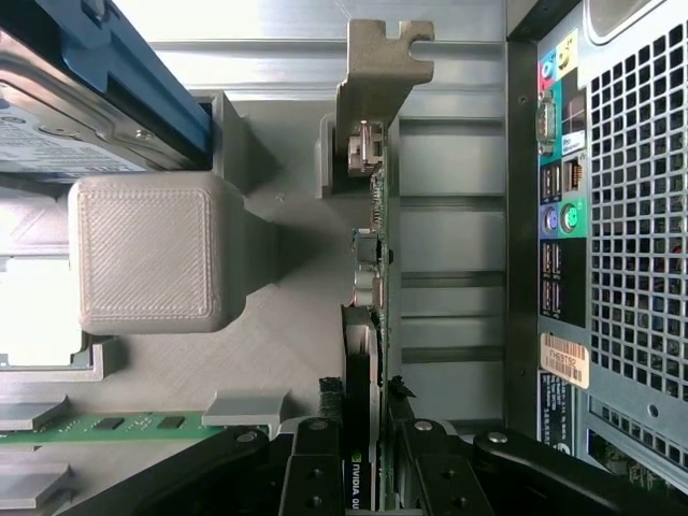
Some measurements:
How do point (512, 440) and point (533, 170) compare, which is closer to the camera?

point (512, 440)

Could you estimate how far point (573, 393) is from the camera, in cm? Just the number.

20.8

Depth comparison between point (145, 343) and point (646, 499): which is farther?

point (145, 343)

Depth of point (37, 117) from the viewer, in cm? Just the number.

10.8

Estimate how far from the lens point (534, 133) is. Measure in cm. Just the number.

20.3

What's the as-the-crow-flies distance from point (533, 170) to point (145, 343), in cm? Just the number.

21.0

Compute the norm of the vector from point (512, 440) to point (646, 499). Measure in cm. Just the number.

2.7

